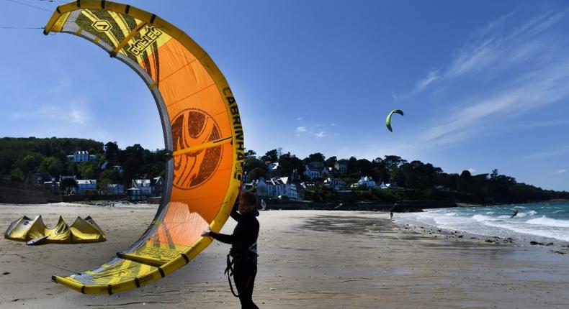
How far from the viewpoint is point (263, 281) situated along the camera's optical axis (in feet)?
22.9

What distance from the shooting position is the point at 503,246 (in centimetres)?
1406

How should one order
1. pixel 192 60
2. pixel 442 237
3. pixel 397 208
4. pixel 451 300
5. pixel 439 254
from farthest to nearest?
pixel 397 208 > pixel 442 237 > pixel 439 254 > pixel 451 300 > pixel 192 60

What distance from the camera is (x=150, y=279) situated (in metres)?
4.04

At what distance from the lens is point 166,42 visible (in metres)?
4.95

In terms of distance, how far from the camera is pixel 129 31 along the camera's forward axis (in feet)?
15.9

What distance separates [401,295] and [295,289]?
161 centimetres

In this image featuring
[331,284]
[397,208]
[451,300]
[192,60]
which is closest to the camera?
[192,60]

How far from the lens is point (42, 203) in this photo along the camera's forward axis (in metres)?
58.2

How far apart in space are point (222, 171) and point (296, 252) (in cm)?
684

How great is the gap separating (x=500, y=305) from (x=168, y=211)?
15.6 feet

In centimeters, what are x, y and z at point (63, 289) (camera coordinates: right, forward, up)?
(-317, 582, -194)

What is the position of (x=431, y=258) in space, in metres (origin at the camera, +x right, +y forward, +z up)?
(3.76, 10.44, -2.67)

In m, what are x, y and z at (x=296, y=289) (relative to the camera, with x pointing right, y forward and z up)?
(0.19, 6.38, -2.13)

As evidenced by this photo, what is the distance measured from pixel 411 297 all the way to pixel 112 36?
17.8 ft

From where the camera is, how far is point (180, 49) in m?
4.86

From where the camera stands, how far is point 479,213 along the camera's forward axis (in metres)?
53.0

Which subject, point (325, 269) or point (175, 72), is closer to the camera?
point (175, 72)

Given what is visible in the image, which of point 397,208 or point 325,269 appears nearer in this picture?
point 325,269

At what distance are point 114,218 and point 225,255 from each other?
19.4m

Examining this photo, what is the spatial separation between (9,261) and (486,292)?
8738 mm

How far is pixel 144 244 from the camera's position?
5164 mm

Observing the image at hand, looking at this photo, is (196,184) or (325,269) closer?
(196,184)
